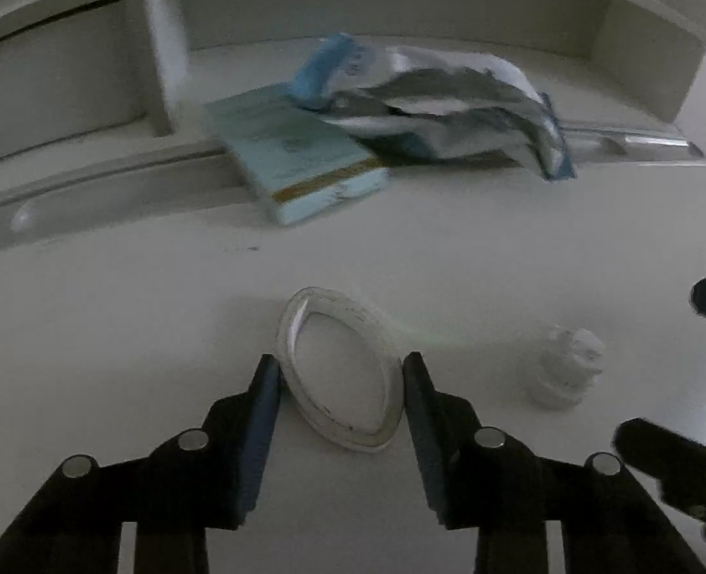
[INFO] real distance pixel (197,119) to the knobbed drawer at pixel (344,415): Knobbed drawer not visible
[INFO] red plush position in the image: No red plush visible
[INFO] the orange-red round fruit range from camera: Not found
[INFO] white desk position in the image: (76,339)
